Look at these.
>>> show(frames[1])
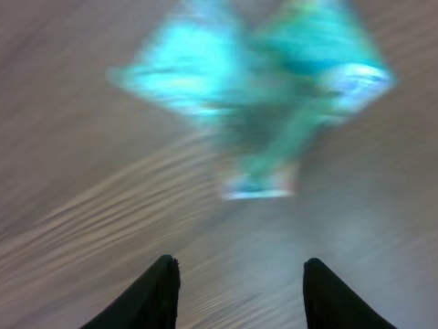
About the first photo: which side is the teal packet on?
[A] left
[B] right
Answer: B
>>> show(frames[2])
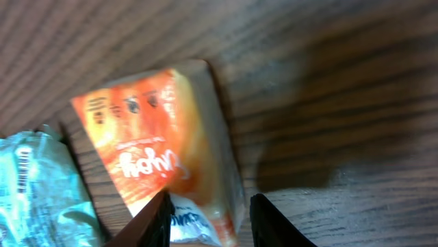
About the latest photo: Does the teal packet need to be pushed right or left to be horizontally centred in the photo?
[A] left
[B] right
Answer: B
